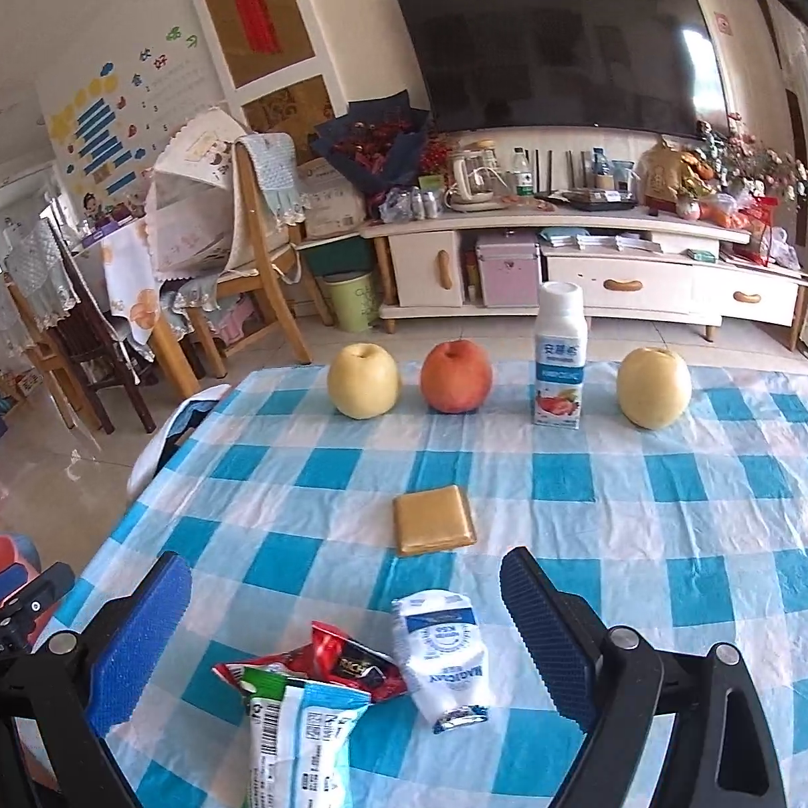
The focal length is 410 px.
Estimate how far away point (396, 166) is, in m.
1.218
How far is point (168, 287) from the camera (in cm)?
145.8
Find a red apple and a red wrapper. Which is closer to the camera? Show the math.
Red apple: at (455, 372), depth ≈ 38.9 cm
Red wrapper: at (337, 659), depth ≈ 21.7 cm
Depths: 21.7 < 38.9
Answer: red wrapper
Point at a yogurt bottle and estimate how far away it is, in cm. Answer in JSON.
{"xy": [560, 324], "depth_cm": 30.6}
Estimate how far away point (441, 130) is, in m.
1.182
